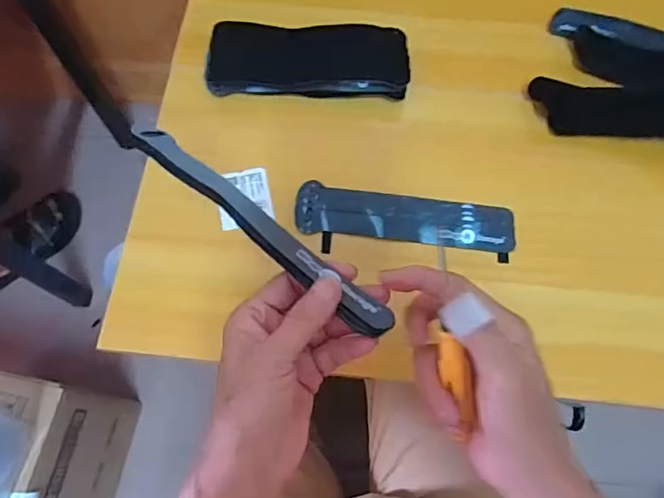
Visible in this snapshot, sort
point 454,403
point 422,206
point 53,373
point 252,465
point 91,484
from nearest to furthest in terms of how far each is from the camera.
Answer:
point 252,465, point 454,403, point 422,206, point 91,484, point 53,373

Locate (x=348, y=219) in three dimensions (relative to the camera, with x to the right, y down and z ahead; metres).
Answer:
(0.016, -0.027, 0.476)

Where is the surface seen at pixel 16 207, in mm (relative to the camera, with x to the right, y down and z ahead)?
(-544, -71, 869)

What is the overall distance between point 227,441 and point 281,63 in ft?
1.280

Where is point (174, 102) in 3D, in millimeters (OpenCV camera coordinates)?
(-161, -150, 518)

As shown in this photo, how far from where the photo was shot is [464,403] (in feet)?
0.927

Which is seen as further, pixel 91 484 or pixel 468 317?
pixel 91 484

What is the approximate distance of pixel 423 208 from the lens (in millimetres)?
480

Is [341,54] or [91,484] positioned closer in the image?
[341,54]

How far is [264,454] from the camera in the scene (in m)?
0.251

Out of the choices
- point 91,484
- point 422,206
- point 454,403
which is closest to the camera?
point 454,403

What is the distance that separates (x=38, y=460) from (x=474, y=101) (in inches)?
25.50

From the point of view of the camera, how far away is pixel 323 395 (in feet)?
2.296

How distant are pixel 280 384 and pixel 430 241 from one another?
0.836 feet

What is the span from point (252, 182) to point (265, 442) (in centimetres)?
28.8

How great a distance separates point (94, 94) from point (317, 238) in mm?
662

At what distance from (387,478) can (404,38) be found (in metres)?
0.453

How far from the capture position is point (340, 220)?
0.475m

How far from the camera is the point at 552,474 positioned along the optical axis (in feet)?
0.821

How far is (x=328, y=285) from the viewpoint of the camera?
267mm

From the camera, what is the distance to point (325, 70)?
512mm

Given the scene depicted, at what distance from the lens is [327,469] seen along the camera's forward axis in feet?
1.790

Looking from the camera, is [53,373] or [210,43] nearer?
[210,43]
